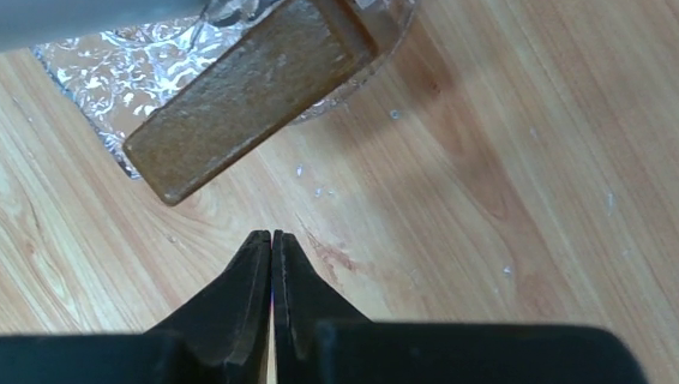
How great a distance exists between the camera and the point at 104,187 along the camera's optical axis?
20.9cm

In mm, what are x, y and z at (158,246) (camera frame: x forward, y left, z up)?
(214, 78, -24)

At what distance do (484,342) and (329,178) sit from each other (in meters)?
0.16

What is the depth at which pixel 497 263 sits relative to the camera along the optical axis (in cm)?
19.3

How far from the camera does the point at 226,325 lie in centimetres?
8.0

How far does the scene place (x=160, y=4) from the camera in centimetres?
9.3

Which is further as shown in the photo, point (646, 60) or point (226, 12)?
point (646, 60)

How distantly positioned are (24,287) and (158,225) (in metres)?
0.09

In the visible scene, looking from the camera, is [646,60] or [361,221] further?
[361,221]

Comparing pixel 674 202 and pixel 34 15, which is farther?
pixel 674 202

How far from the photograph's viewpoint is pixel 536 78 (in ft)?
0.56

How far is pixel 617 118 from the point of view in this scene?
171mm

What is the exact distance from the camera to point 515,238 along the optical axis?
0.620 ft

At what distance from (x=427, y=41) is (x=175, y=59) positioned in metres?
0.09

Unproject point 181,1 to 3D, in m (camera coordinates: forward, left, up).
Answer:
(0.099, 0.032, 0.038)

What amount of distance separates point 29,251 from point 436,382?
24.7 centimetres

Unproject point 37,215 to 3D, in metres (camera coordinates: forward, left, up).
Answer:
(0.219, 0.138, -0.011)

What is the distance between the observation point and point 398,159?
18.6 cm

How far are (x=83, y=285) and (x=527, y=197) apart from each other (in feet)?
0.63

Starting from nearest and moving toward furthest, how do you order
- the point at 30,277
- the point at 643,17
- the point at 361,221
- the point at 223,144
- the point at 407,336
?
the point at 407,336 < the point at 223,144 < the point at 643,17 < the point at 361,221 < the point at 30,277

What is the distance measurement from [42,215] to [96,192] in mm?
33

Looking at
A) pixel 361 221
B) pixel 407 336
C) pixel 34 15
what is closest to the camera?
pixel 407 336

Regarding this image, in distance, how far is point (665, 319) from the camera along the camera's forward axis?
0.625ft
